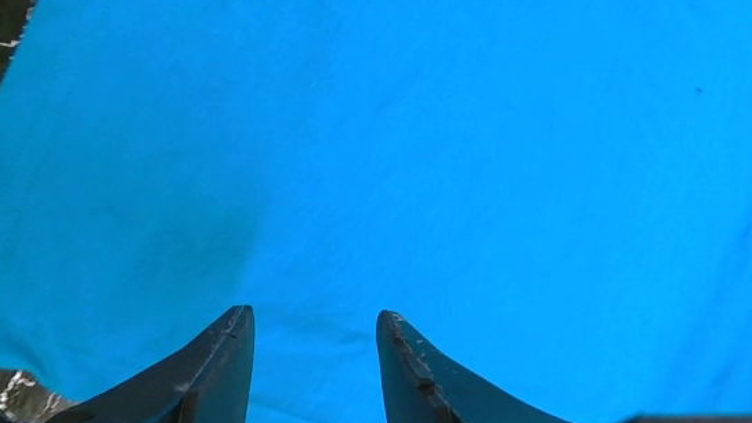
Fingertips to the cloth at (481, 129), what's the distance? Roughly is fine.
=> The distance separating the cloth at (481, 129) from the fingertips is 18 centimeters.
